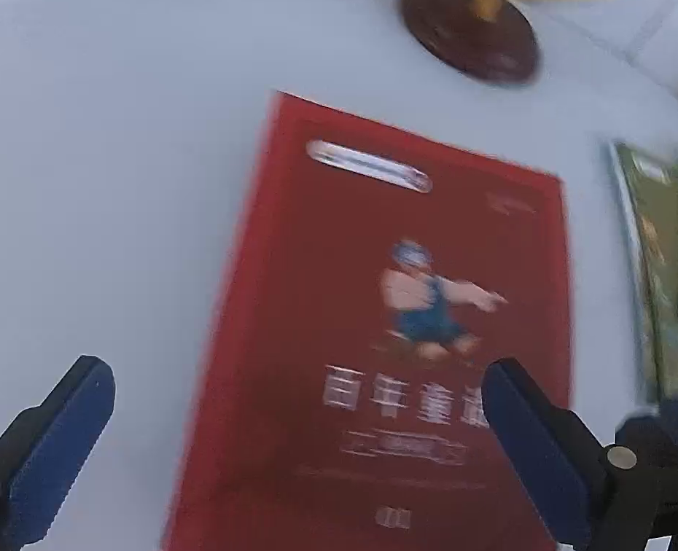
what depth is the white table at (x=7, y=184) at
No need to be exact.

The picture puts the white table at (x=7, y=184) at a depth of 21 centimetres.

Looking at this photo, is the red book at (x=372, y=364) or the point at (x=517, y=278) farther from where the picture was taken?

Between the red book at (x=372, y=364) and the point at (x=517, y=278), the object deeper in the scene is the point at (x=517, y=278).

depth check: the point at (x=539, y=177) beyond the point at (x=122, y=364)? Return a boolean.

true

